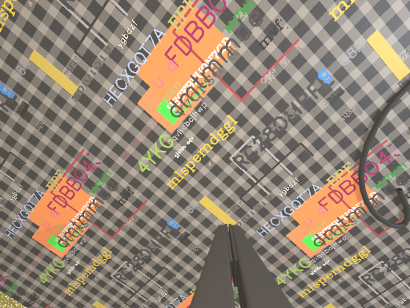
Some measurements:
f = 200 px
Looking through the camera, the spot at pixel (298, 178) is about 242 mm away.
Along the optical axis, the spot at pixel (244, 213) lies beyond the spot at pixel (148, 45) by 49 mm.
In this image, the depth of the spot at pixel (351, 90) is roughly 213 mm.
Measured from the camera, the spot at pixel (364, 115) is 219 mm away.
